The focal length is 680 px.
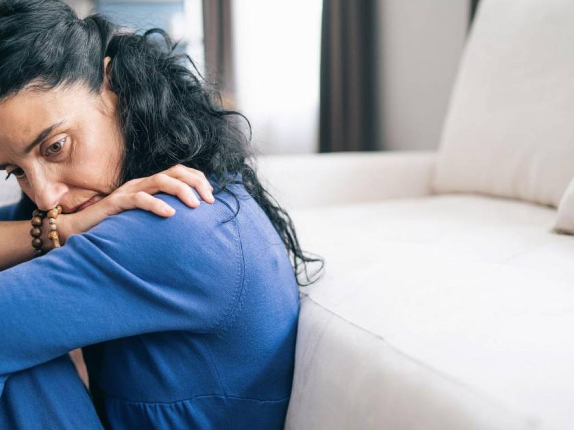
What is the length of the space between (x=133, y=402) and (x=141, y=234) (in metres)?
0.24

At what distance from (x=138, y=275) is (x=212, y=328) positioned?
116 mm

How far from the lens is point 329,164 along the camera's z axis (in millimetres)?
1819

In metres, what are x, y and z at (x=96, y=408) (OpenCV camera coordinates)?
(-0.26, 0.27, 0.92)

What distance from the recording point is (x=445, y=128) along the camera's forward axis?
178cm

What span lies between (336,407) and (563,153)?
33.5 inches

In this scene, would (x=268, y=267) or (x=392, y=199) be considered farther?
(x=392, y=199)

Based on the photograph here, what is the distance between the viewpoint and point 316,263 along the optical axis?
1.06m

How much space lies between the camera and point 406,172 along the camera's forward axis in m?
1.86

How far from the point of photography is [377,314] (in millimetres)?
797

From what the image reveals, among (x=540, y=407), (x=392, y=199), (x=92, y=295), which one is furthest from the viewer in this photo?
(x=392, y=199)

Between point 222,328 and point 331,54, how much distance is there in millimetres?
2336

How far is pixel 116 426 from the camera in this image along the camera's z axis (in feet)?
2.78

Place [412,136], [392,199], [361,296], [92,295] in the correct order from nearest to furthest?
[92,295], [361,296], [392,199], [412,136]

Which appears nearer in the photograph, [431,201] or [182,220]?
[182,220]

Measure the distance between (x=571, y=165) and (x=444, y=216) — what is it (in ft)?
0.86

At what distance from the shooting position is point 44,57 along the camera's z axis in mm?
798

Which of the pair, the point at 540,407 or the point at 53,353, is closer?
the point at 540,407

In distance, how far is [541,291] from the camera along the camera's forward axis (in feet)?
2.64

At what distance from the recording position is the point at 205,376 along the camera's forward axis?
81 cm

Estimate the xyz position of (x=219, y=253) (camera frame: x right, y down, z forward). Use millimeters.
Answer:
(-73, 42, 731)

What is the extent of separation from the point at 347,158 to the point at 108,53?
3.38 ft

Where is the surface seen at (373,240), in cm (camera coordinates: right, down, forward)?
(15, 4, 118)
